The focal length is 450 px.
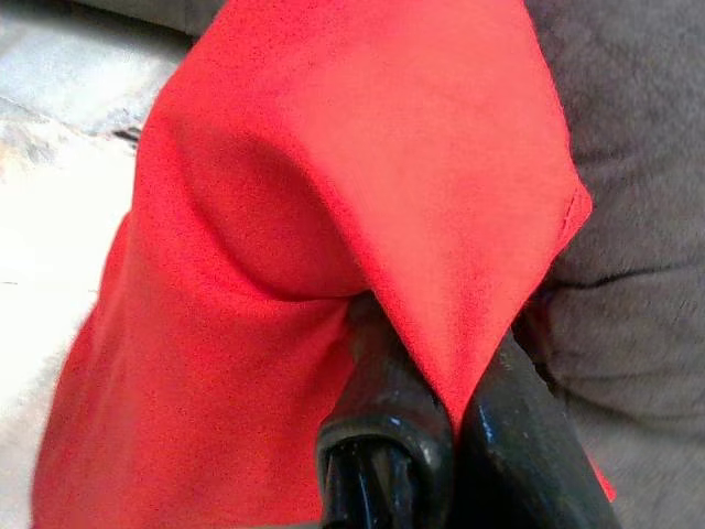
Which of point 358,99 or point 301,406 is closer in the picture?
point 358,99

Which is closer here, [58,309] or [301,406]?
[301,406]

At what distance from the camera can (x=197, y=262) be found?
97 millimetres

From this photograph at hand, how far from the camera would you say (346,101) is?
7.6 cm

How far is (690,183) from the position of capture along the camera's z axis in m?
0.113

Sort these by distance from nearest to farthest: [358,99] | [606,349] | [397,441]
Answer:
[397,441], [358,99], [606,349]

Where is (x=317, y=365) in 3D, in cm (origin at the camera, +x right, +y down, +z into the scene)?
(-0.7, 2.3, 9.6)

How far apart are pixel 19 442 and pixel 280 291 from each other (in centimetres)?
50.4

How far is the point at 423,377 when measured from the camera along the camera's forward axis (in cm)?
5.9

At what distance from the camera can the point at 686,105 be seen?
0.114 meters

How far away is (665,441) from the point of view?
6.20 inches

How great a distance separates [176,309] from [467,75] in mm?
80

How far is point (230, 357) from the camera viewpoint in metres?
0.100

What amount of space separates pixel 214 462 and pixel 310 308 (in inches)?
2.05

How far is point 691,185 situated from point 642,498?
12.0 centimetres

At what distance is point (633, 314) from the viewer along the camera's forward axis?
0.408 ft

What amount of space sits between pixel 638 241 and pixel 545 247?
0.067 meters

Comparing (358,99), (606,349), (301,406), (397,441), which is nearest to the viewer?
(397,441)

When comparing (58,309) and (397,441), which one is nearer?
(397,441)

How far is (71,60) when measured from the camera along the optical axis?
0.712m

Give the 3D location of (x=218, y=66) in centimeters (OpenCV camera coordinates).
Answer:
(-2.8, -4.1, 9.5)

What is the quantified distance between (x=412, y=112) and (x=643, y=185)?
0.259 feet

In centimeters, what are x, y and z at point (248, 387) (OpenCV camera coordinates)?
(-2.3, 3.0, 10.2)
